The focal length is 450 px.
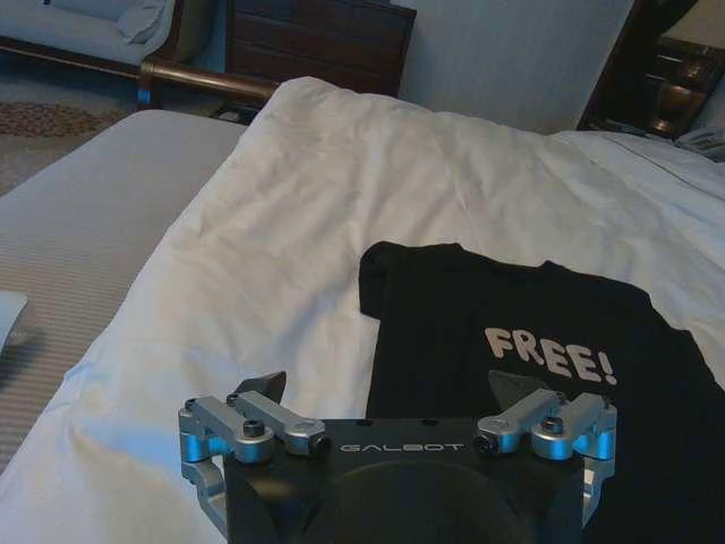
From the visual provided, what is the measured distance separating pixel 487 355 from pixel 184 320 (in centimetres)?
33.8

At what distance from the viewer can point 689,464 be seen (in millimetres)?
439

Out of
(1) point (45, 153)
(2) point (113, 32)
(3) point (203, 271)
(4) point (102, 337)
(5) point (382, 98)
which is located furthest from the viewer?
(2) point (113, 32)

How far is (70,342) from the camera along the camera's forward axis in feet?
2.11

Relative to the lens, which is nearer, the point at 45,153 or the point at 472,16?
the point at 45,153

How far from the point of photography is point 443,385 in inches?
18.21

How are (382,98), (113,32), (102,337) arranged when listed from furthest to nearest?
(113,32), (382,98), (102,337)

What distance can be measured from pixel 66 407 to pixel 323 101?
122.9cm

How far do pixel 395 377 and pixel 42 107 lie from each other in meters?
2.96

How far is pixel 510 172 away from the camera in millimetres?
1159

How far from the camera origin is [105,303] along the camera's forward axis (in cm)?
72.4

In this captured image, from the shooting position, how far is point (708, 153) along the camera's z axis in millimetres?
2037

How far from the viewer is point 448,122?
4.884 feet

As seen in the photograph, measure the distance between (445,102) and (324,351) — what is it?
3418mm

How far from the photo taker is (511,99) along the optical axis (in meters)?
3.50

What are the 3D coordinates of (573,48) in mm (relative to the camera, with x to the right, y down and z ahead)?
(1564, -1714, 3305)

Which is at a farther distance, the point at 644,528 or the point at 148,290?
the point at 148,290

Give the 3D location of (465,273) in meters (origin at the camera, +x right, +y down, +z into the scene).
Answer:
(0.147, -0.006, 0.653)

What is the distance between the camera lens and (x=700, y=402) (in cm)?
52.9

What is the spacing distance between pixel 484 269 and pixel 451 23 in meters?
3.14

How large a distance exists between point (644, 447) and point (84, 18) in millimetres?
3584

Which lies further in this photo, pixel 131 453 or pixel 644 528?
pixel 644 528

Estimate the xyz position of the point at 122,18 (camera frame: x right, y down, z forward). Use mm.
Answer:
(-1472, -1584, 2708)
